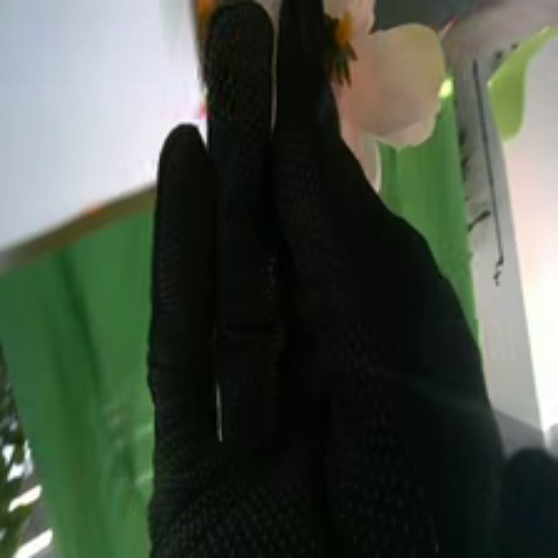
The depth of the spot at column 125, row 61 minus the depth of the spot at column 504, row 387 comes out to -8.6 feet.
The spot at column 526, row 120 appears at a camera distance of 8.2 feet.
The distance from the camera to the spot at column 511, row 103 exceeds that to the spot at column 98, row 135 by 7.5 feet.
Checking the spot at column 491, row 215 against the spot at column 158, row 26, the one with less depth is the spot at column 158, row 26.
